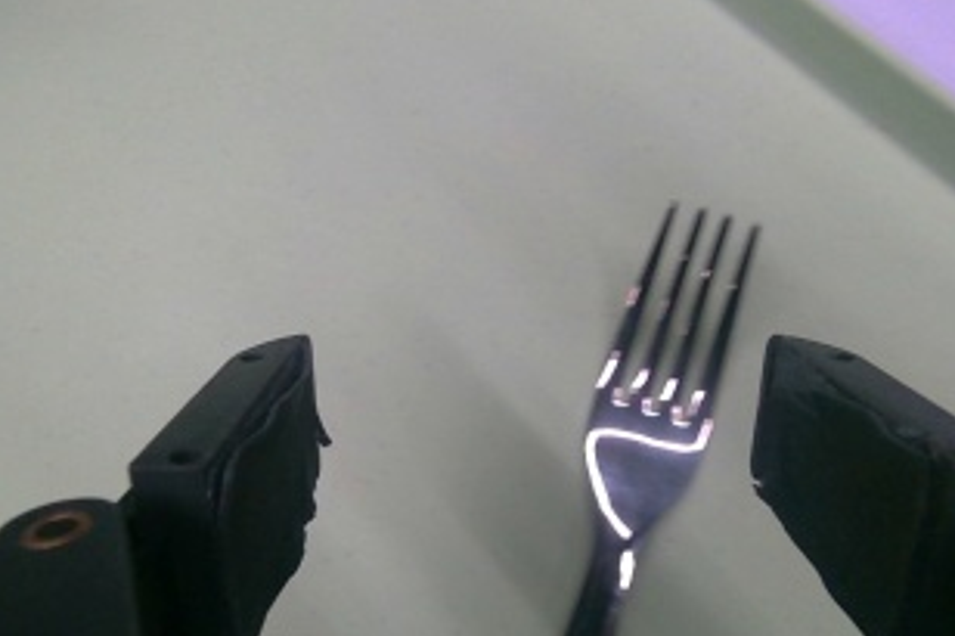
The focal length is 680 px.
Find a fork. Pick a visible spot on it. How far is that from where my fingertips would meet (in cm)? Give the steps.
Where the fingertips would meet: pixel (529, 377), depth ≈ 11.2 cm
Fork: pixel (652, 417), depth ≈ 14.7 cm
Ahead = object depth - fingertip depth = 14.7 - 11.2 = 3.5 cm
Right of the fingertips ≈ 3.0 cm
Down from the fingertips ≈ 1.1 cm
Total distance = sqrt(ahead^2 + right^2 + down^2) = sqrt(3.5^2 + 3.0^2 + 1.1^2) = 4.7 cm
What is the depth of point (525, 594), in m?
0.140
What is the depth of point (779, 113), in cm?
16.5
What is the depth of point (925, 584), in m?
0.068
